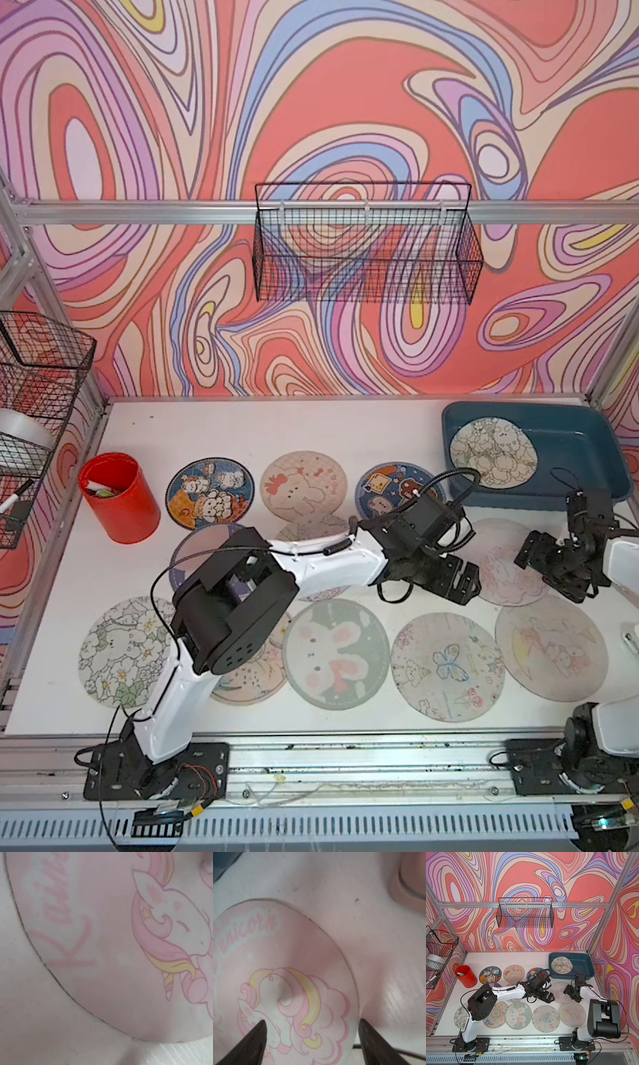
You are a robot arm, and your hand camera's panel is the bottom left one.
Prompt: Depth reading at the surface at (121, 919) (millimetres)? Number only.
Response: 142

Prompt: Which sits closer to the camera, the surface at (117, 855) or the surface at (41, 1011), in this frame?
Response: surface at (41, 1011)

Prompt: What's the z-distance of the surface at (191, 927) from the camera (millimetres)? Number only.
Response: 157

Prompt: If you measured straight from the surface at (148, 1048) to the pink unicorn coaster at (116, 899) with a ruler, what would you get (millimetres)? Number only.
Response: 77

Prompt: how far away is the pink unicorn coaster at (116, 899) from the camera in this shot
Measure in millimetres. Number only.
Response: 143

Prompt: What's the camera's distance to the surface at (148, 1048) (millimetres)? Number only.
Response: 136

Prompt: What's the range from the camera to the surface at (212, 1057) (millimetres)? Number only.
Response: 148

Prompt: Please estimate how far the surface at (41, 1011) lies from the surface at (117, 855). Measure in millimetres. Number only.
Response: 86

